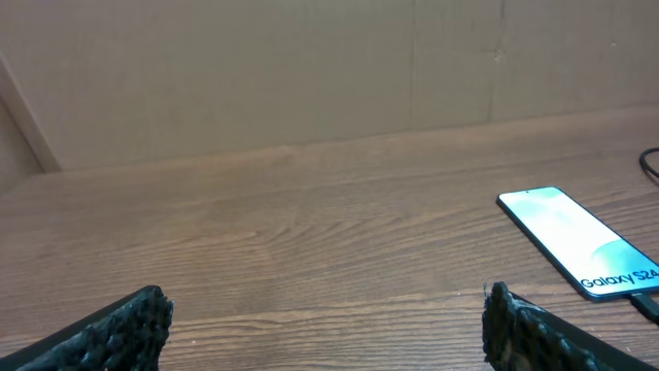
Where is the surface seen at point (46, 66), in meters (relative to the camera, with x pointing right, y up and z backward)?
(-0.478, 0.202, -0.559)

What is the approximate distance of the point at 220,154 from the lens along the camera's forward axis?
0.63 metres

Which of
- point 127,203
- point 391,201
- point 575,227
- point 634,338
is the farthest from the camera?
point 127,203

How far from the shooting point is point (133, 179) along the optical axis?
22.88 inches

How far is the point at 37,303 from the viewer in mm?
344

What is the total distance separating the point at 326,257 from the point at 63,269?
31.2 centimetres

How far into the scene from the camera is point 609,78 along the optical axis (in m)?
0.59

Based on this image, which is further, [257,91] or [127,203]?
[257,91]

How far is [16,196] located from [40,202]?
0.07 m

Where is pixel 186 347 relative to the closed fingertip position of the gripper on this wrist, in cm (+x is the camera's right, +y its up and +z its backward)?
(-11.9, -10.2, -18.3)

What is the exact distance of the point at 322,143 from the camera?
61.4 centimetres

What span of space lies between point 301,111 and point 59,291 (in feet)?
1.39

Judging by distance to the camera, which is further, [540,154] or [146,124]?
[146,124]

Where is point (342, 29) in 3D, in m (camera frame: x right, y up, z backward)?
(0.019, 0.253, -0.539)

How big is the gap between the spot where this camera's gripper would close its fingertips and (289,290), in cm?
23.9

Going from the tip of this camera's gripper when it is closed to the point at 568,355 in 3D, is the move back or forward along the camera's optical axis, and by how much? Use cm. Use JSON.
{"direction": "back", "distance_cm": 3.1}

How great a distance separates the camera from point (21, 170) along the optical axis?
637 mm

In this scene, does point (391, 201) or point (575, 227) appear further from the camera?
point (391, 201)

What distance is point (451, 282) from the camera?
306 millimetres

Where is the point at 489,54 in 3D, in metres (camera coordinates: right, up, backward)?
(0.270, 0.224, -0.563)

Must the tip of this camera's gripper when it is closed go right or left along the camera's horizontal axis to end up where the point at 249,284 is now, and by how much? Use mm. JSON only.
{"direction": "left", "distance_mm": 79}

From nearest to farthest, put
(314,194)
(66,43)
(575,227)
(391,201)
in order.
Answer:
(575,227) → (391,201) → (314,194) → (66,43)

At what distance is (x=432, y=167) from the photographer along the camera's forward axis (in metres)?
0.49

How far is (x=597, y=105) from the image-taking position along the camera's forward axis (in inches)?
24.07

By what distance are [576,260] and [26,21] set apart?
81.0 cm

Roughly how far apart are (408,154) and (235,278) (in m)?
0.33

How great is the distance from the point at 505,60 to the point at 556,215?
1.085 feet
